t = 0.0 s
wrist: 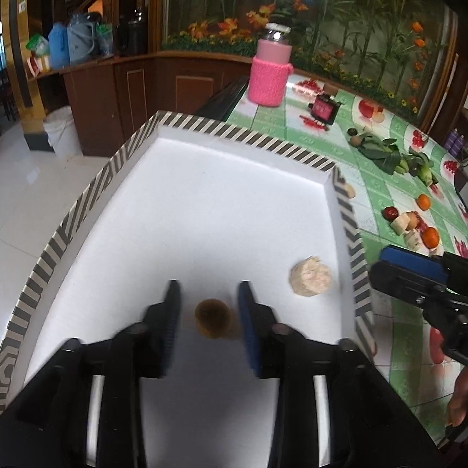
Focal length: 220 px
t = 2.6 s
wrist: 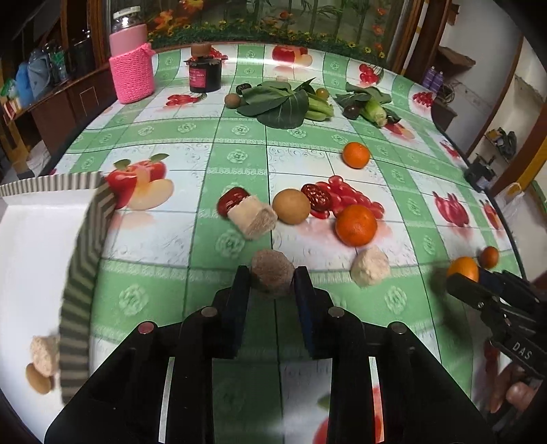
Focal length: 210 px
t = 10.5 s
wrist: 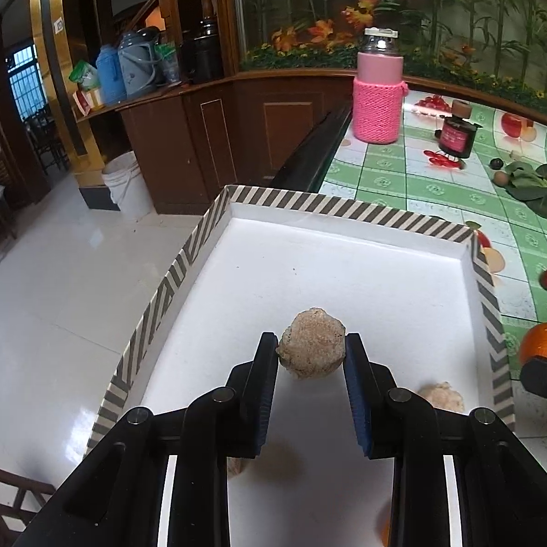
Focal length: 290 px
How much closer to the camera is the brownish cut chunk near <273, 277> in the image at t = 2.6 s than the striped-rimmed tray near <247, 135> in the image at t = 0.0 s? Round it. 0.12 meters
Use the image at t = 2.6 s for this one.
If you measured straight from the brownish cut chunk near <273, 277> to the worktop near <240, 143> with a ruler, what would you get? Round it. approx. 0.16 meters
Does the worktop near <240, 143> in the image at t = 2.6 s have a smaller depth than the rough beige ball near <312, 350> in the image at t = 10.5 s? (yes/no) no
